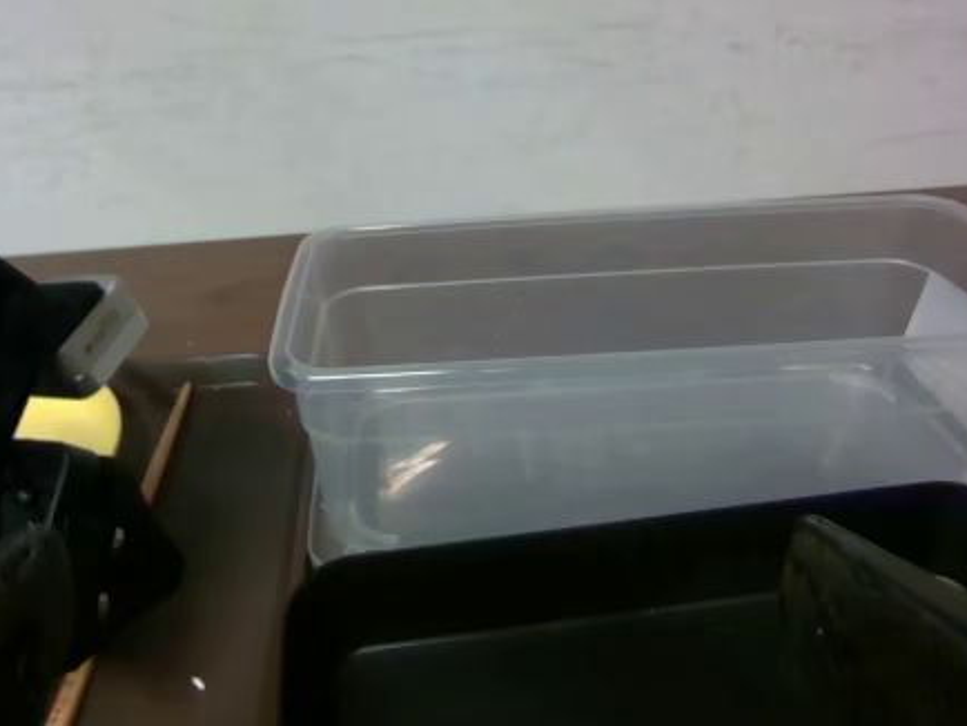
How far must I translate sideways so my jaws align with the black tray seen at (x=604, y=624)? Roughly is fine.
Right 71 millimeters.
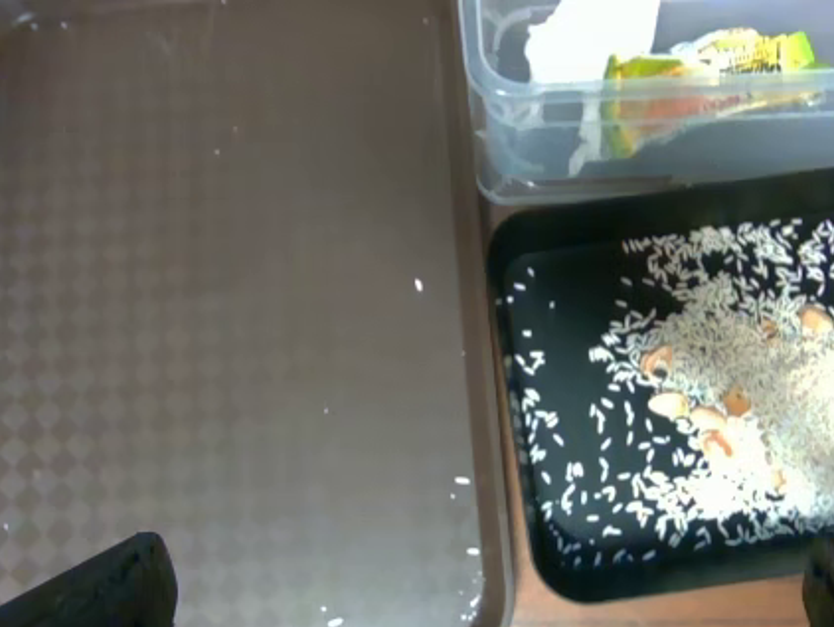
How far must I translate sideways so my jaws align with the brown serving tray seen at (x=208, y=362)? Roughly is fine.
Left 144 millimeters.
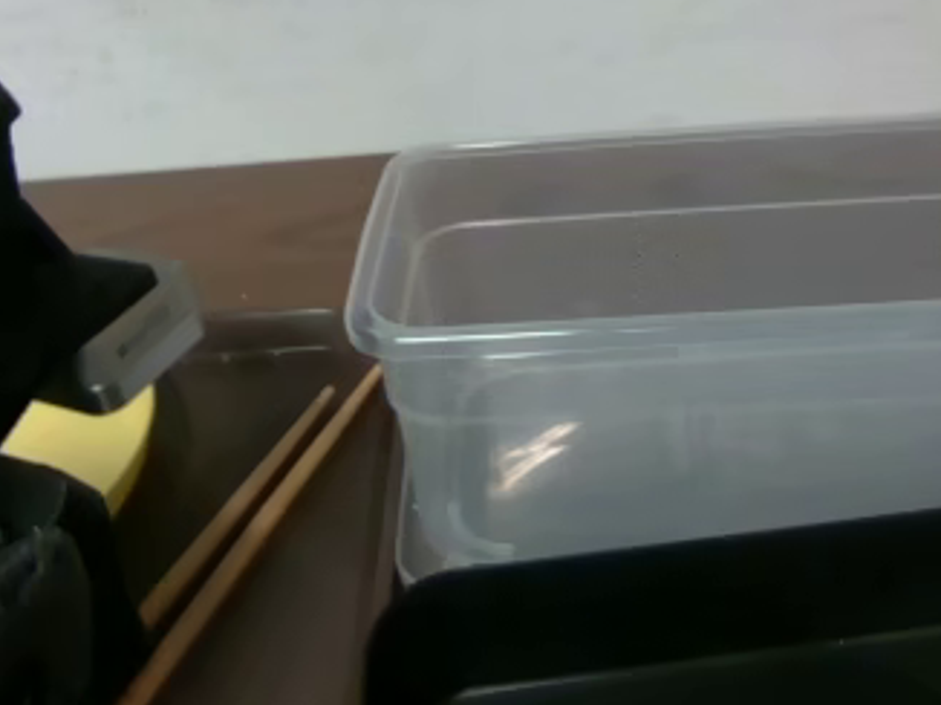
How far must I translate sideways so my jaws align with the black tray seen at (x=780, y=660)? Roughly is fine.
Right 71 millimeters.
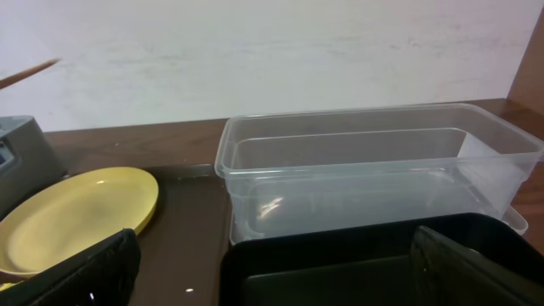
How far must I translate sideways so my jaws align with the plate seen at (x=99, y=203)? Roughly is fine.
Left 237 millimeters.
